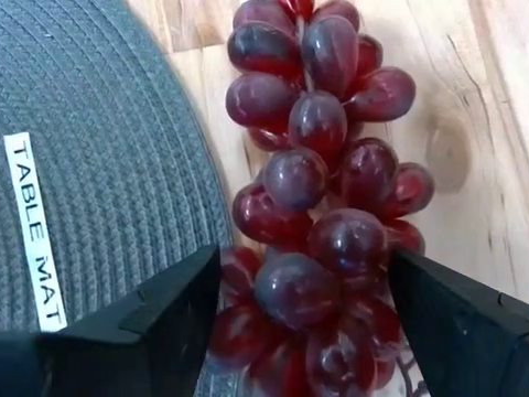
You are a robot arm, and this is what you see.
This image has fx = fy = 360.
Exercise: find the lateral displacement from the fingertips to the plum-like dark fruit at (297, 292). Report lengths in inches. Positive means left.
0.2

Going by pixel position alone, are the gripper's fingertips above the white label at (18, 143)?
no

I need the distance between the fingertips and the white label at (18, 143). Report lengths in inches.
4.5

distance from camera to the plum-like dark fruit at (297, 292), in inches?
3.4

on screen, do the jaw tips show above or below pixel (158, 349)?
above

